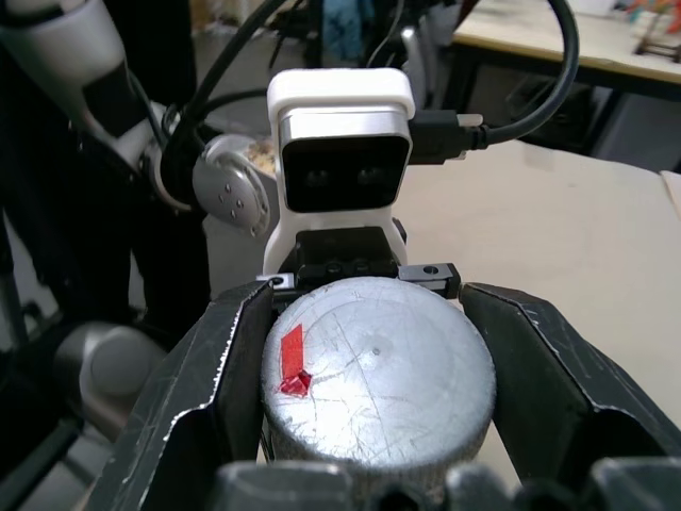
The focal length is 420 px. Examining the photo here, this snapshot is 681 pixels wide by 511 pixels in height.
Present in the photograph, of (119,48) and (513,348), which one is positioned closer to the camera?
(513,348)

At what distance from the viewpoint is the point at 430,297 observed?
0.095 meters

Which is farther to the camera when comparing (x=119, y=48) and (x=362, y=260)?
(x=119, y=48)

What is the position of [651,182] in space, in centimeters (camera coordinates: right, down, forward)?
(42.3, -9.6, 55.0)

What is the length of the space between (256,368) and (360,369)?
20 millimetres

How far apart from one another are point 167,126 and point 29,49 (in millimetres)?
90

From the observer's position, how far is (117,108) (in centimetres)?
29.7

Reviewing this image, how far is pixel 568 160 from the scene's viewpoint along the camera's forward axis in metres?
0.578

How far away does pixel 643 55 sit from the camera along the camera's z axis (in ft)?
3.483

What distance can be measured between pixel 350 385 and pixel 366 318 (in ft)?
0.054

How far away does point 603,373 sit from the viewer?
0.063 meters

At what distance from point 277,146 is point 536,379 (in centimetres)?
10.0

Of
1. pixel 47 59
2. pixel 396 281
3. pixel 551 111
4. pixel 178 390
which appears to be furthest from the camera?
pixel 47 59

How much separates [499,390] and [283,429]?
4.4 cm

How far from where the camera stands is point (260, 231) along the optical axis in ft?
0.889

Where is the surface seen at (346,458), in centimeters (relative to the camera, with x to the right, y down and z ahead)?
(0.2, 3.3, 6.7)

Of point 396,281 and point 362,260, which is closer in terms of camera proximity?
point 396,281

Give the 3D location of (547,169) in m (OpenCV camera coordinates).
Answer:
(0.281, -0.111, 0.546)

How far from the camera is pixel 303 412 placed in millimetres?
73

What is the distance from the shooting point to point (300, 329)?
88 mm

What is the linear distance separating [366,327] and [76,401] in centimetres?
39.1

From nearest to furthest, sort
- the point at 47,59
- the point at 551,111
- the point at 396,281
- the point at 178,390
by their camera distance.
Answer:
the point at 178,390 → the point at 396,281 → the point at 551,111 → the point at 47,59

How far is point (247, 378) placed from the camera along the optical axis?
0.075 metres
